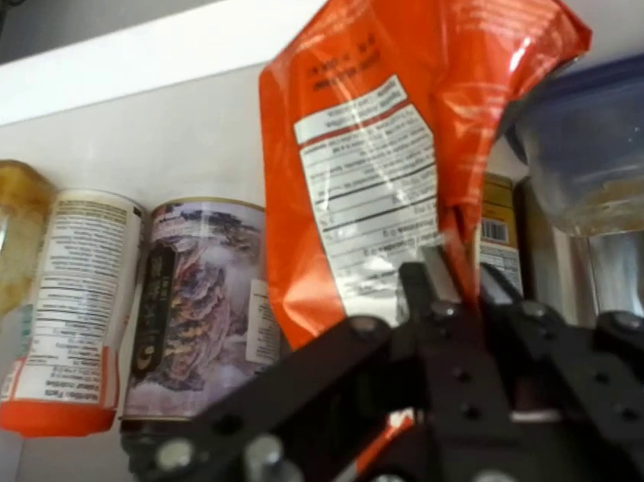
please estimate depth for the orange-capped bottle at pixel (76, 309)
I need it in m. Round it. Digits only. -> 0.33
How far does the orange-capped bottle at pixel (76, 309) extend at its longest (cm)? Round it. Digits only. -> 14
